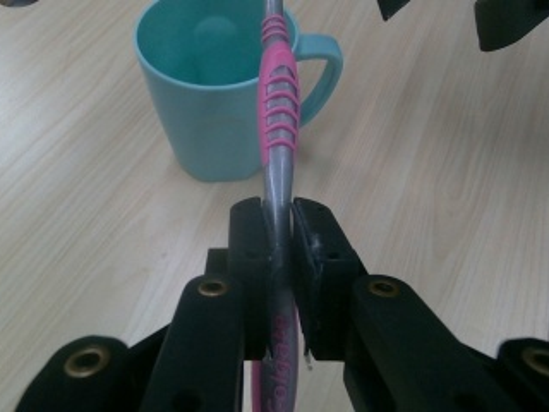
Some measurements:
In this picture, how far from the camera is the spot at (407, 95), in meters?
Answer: about 0.33 m
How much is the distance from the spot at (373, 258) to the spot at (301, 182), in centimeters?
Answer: about 7 cm
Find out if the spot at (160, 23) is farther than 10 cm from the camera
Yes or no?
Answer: yes
